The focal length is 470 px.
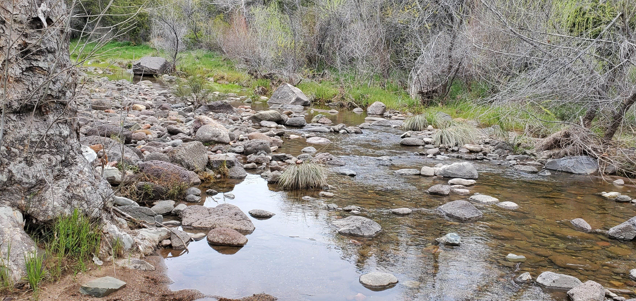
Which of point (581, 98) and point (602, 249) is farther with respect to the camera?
point (581, 98)

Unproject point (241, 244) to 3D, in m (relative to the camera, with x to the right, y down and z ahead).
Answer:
(-0.77, 0.94, 4.77)

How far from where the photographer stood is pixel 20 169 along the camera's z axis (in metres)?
3.47

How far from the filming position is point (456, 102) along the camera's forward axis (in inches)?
591

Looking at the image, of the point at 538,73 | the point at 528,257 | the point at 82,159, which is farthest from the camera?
the point at 538,73

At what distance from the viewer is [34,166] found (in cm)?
355

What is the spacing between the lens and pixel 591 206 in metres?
6.50

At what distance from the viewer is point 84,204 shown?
375 cm

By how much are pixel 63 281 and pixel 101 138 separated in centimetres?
247

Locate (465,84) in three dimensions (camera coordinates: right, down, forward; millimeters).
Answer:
(4782, -2151, 15348)

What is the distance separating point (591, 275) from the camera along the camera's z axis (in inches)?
171

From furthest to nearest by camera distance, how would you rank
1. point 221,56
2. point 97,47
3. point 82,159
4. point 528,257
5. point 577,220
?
point 221,56 → point 577,220 → point 528,257 → point 82,159 → point 97,47

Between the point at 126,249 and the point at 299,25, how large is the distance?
18474 millimetres

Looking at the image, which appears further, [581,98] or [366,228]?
[581,98]

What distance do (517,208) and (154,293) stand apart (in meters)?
4.71

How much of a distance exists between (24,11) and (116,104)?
1092 centimetres

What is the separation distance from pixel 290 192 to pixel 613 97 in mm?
5807

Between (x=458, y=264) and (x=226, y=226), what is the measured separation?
2.41m

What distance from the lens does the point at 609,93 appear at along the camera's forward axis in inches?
324

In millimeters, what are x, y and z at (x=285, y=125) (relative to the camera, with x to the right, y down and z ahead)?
(-846, -646, 12391)

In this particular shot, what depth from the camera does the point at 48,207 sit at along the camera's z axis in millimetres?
3553

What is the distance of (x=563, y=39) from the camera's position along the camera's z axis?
879cm
